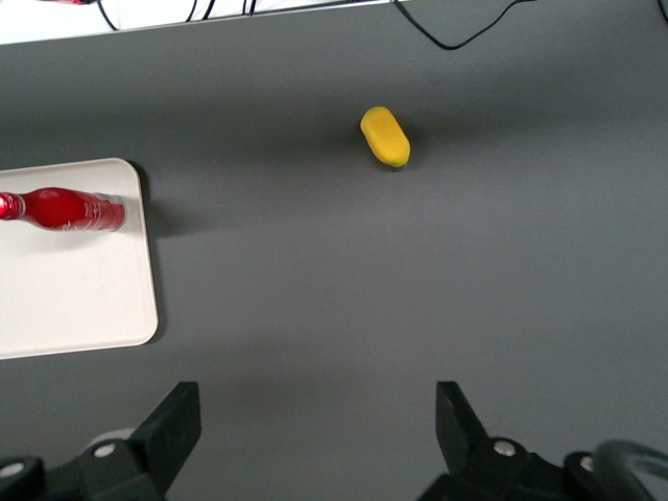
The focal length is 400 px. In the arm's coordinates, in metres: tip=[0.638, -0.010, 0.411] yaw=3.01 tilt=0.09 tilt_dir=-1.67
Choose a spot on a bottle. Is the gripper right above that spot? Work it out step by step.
Bottle: pixel (58, 209)
Where the gripper would land: (335, 278)
Error right in the image: about -0.304 m
Error up in the image: about 0.096 m
Image right, in the arm's axes = (cos(yaw), sin(yaw)) = (cos(3.01), sin(3.01)) = (-0.991, 0.131)
Image up, in the arm's axes = (-sin(yaw), cos(yaw)) = (-0.131, -0.991)
Move = error right * image right + error up * image up = -0.304 * (-0.991, 0.131) + 0.096 * (-0.131, -0.991) = (0.289, -0.135) m
Target = tip + move = (0.638, -0.010) + (0.289, -0.135) = (0.927, -0.145) m
Length of the move = sqrt(0.289^2 + (-0.135)^2) = 0.319 m
Lined up (within 0.02 m)? 0.319 >= 0.02, so no
